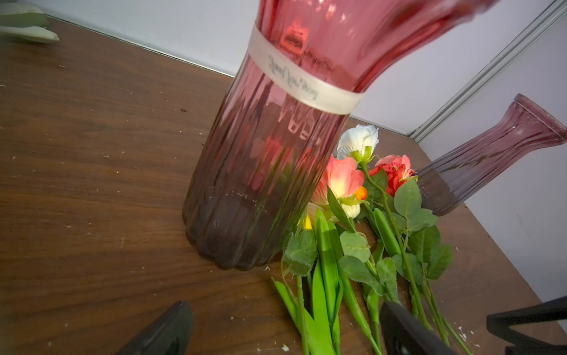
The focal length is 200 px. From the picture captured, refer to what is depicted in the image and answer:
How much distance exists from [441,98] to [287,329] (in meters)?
0.766

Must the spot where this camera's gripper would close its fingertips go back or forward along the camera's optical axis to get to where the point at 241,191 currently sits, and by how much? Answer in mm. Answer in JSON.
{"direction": "forward", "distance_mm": 25}

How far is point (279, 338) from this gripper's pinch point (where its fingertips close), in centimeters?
10.7

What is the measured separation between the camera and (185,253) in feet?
0.590

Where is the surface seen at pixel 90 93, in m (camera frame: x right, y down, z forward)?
(-0.226, -0.108, 0.233)

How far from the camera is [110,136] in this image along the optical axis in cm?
21.3

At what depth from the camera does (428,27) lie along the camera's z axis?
0.066 metres

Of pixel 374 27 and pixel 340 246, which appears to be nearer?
pixel 374 27

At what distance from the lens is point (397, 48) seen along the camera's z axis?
0.072m

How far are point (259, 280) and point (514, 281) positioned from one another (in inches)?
23.83

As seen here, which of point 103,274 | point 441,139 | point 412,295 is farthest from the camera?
point 441,139

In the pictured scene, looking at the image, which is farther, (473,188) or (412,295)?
(473,188)

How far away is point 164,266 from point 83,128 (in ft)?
0.541

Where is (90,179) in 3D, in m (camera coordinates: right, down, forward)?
(-0.176, -0.011, 0.181)

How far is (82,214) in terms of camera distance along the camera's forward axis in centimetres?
16.4

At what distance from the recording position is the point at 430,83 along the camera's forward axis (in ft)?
1.847

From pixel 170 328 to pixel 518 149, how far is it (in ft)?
1.616

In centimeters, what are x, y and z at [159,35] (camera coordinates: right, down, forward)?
(-21.7, -25.5, 34.6)

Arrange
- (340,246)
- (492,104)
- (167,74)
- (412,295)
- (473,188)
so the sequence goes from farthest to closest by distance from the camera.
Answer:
(492,104) > (473,188) > (167,74) > (412,295) > (340,246)

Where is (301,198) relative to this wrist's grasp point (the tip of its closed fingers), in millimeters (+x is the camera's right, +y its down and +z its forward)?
(12, -46, 39)

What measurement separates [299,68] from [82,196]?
8.21 inches

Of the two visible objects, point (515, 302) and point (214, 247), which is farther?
point (515, 302)

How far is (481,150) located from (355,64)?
1.357 ft

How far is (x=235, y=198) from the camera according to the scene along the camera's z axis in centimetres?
12.4

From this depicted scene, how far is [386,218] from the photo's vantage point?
0.989 ft

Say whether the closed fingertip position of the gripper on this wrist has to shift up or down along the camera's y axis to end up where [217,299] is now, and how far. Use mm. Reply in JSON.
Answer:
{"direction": "down", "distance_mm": 36}

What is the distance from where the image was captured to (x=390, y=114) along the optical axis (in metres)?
0.624
